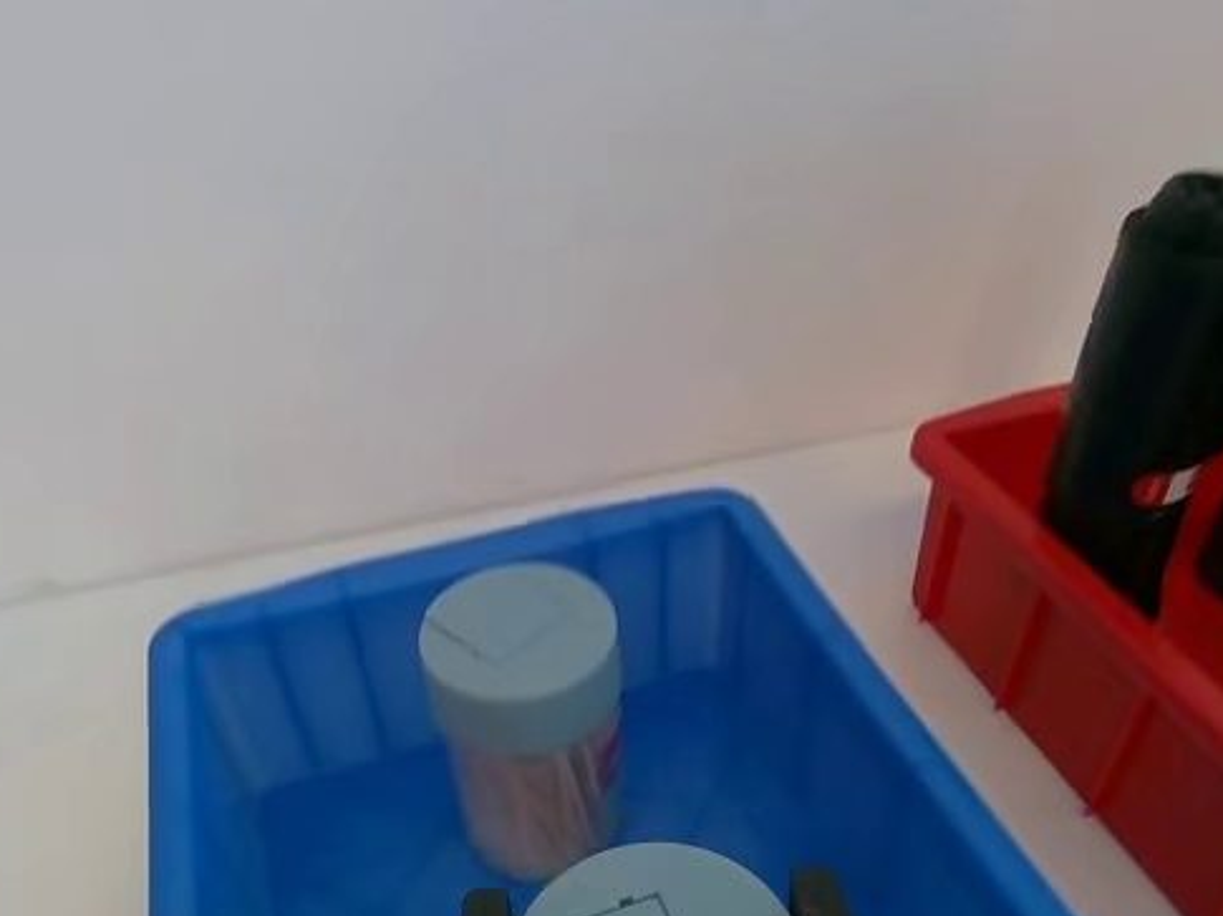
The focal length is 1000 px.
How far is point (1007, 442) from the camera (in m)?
0.35
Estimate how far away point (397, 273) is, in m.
0.35
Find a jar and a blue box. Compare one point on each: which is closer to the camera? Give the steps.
Jar: pixel (520, 637), depth ≈ 24.0 cm
Blue box: pixel (313, 864), depth ≈ 28.7 cm
Depths: 24.0 < 28.7
Closer: jar
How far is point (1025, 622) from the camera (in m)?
0.30
